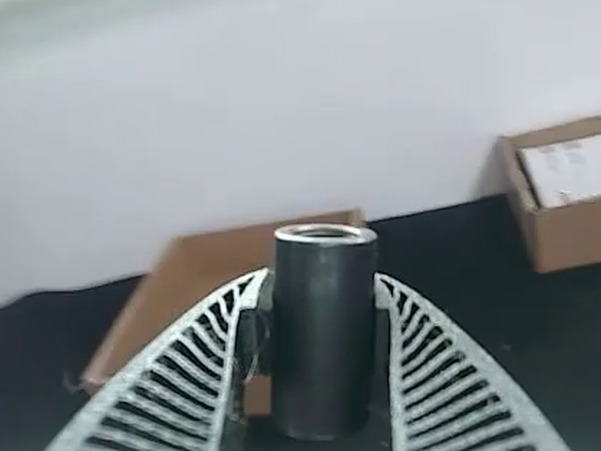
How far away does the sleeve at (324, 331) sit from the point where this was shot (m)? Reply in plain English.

It's roughly 0.123 m from the lens.

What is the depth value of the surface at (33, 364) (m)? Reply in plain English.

I'd say 0.535 m.

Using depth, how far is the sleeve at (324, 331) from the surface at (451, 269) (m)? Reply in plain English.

The distance is about 0.360 m.

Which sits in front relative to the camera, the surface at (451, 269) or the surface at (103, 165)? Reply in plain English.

The surface at (451, 269), it seems.

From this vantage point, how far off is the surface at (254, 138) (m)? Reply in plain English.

That's 0.517 m.

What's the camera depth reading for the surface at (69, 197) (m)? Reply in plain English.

Depth: 0.557 m.

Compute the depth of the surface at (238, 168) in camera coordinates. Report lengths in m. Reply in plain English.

I'd say 0.533 m.

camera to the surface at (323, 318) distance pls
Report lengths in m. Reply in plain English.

0.123 m from the camera.

